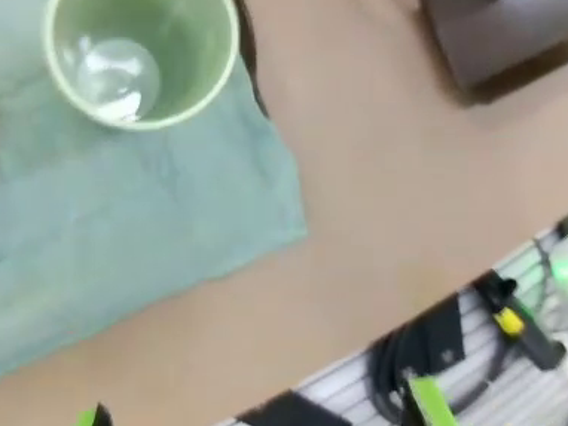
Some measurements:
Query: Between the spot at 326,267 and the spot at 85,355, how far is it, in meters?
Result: 0.223
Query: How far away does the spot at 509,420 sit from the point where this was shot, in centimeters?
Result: 72.2
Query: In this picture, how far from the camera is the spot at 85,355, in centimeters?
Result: 39.2
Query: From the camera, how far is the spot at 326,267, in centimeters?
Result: 48.5
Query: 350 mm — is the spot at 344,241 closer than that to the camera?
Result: No
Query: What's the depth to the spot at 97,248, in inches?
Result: 14.8
